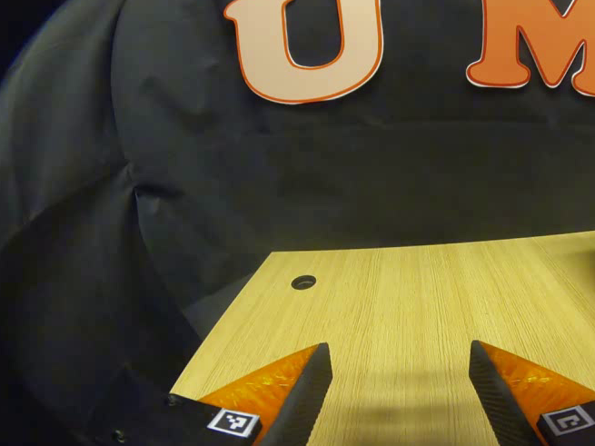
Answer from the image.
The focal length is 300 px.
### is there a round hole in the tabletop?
yes, there's a dark round hole near the far left corner of it.

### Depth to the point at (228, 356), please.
46.8 centimetres.

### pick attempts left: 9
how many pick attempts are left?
9 pick attempts

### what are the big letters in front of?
they're in front of the dark fabric behind the table.

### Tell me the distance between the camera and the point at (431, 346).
36.2 centimetres.

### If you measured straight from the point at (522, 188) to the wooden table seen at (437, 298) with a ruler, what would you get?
29.6 centimetres.

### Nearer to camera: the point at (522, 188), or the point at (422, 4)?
The point at (422, 4).

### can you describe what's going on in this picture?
a gripper with two orange and black fingers is held open over a light wood-look table that's mostly bare. behind the table hangs dark fabric, with big orange-edged letters near the top.

